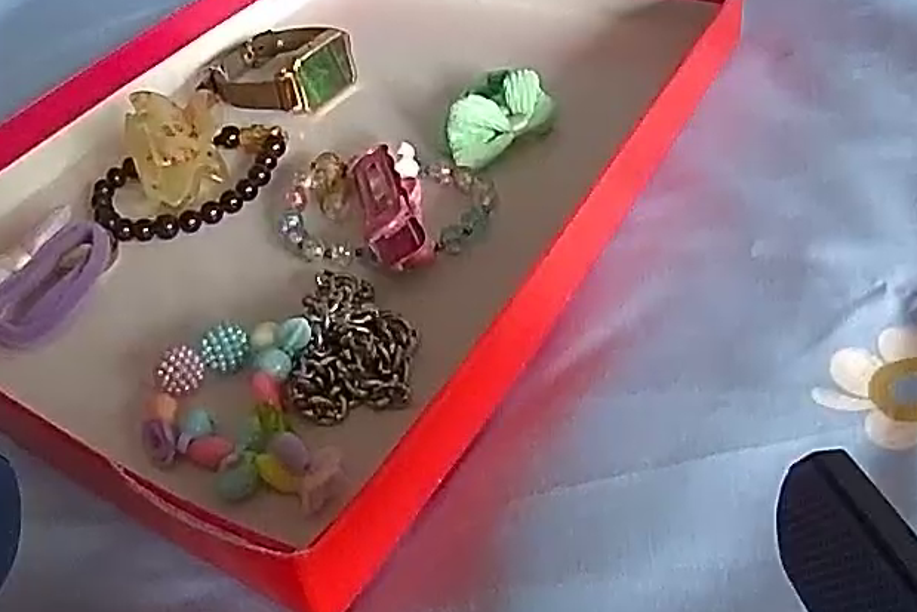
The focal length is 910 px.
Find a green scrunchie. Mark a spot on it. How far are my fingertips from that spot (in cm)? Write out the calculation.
Where the fingertips would meet: at (399, 439), depth ≈ 12.9 cm
Green scrunchie: at (508, 104), depth ≈ 29.5 cm
Forward = object depth - fingertip depth = 29.5 - 12.9 = 16.6 cm
Right of the fingertips ≈ 3.7 cm
Down from the fingertips ≈ -6.4 cm
Total distance = √(forward² + right² + down²) = √(16.6² + 3.7² + (-6.4)²) = 18.2 cm
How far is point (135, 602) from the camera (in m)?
0.172
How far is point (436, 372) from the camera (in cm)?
21.8
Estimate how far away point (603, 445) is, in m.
0.186
